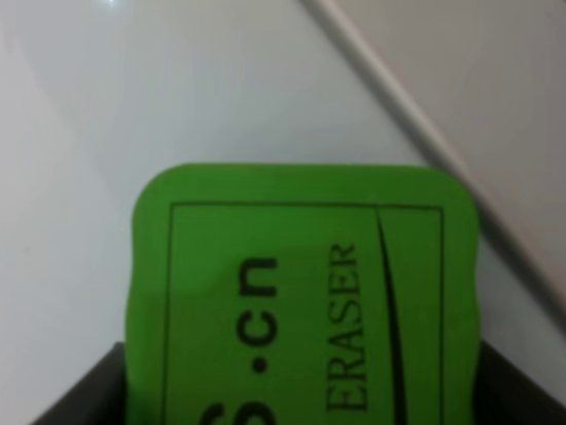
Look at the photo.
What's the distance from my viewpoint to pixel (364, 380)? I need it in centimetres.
9.6

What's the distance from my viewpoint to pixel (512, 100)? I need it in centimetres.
12.7

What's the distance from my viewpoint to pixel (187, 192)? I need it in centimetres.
9.7

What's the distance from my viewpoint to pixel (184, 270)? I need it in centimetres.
9.6

